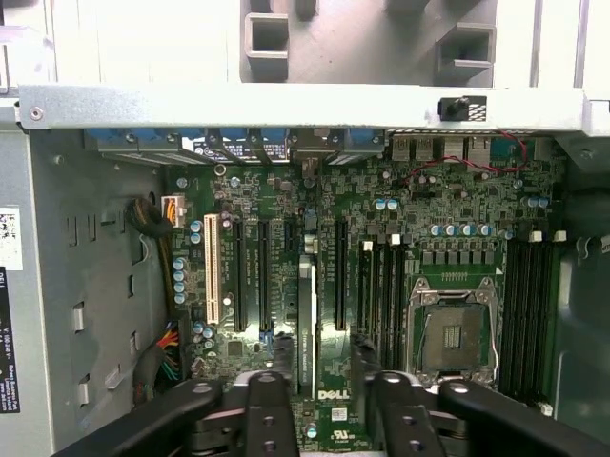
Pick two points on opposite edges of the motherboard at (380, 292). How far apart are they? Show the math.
True span ≈ 28.2 cm
Edges: (176, 306), (516, 283)
Span in pixels = √((516 - 176)² + (306 - 283)²) = 341 px
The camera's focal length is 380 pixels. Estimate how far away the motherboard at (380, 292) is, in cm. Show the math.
Depth = focal length · true span / span in pixels = 380 · 28.2 / 341 = 31.4 cm
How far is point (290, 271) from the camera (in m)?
0.305
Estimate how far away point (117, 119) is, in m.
0.144
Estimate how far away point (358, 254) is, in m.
0.305
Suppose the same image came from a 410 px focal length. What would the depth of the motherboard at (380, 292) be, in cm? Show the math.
Depth = focal length · true span / span in pixels = 410 · 28.2 / 341 = 33.9 cm
